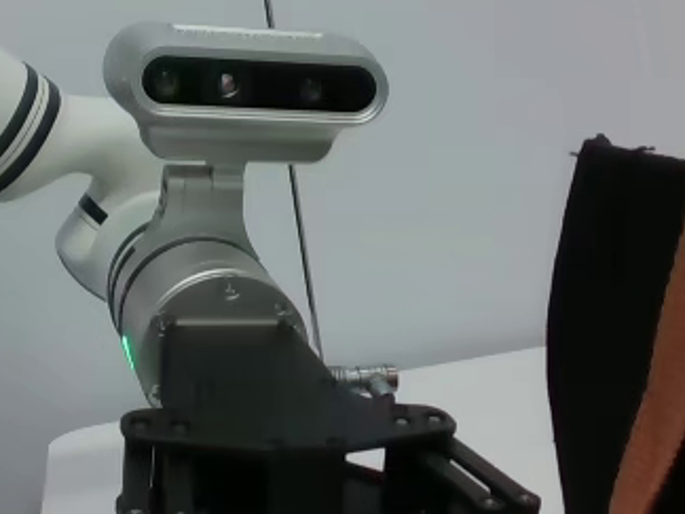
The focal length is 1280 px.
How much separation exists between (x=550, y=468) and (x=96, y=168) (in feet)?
0.917

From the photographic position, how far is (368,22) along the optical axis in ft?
2.883

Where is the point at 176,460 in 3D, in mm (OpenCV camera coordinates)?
(-46, 56, 356)

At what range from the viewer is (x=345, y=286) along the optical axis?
35.73 inches

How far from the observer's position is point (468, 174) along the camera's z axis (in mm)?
910

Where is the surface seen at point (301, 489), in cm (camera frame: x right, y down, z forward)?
(-1.1, 6.4, 35.5)

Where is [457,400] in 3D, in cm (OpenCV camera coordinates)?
(7.1, 8.9, 81.2)

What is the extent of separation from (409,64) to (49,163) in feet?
1.213

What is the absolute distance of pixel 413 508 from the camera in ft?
1.256

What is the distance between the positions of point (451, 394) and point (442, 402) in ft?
0.066

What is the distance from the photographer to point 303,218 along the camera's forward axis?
35.20 inches

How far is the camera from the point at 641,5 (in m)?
0.912

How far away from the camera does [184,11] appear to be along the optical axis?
854 millimetres

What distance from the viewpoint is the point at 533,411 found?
0.774m

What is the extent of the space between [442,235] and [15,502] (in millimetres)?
351

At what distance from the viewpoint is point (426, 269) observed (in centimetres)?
91.6
